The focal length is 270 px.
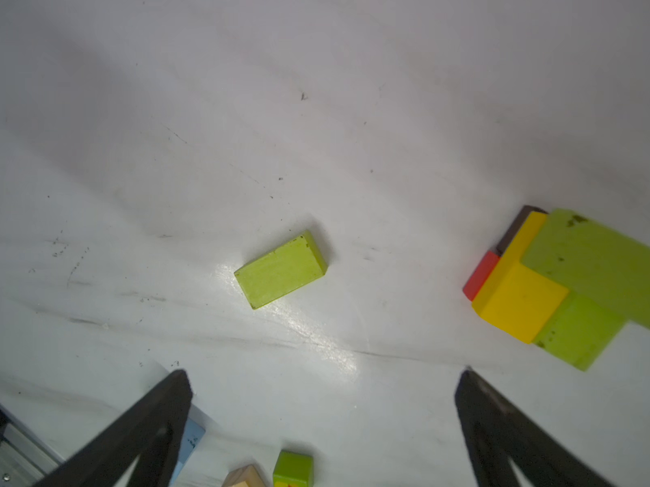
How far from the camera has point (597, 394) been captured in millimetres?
180

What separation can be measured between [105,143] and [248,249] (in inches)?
5.50

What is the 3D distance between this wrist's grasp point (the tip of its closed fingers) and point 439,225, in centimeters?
12.4

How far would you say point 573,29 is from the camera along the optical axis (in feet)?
0.464

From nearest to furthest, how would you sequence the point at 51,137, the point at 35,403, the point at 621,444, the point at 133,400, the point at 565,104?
the point at 565,104 → the point at 621,444 → the point at 51,137 → the point at 133,400 → the point at 35,403

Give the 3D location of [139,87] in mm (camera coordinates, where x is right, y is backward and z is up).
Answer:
(-136, -194, 108)

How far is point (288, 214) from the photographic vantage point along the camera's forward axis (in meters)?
0.193

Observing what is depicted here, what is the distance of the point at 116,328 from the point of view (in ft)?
0.806

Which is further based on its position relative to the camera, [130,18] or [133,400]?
[133,400]

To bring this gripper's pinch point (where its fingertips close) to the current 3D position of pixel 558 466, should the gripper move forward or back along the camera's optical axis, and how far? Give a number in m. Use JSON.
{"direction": "back", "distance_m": 0.037}

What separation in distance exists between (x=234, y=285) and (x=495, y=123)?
20.4cm

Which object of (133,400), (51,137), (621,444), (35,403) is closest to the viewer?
(621,444)

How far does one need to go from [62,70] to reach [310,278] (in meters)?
0.245

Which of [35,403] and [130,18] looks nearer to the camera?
[130,18]

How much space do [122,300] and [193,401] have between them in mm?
104

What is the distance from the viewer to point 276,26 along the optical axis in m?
0.168

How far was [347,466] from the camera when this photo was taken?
9.00 inches

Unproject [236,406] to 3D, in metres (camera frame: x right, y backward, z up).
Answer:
(-0.076, -0.238, -0.130)

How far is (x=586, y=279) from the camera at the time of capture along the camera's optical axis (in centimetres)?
12.6

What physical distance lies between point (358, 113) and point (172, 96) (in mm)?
135

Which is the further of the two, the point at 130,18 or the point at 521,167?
the point at 130,18

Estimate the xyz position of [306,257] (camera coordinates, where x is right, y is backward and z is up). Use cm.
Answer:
(-1.2, -18.2, -0.8)

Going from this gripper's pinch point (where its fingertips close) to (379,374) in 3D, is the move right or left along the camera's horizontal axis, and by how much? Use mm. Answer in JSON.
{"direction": "right", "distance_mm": 42}

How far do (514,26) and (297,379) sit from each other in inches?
10.16

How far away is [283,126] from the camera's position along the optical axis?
18.0 cm

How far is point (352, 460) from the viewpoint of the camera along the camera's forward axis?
0.743 feet

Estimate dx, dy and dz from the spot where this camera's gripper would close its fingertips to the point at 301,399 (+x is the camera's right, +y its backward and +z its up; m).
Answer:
(-0.017, -0.128, -0.071)
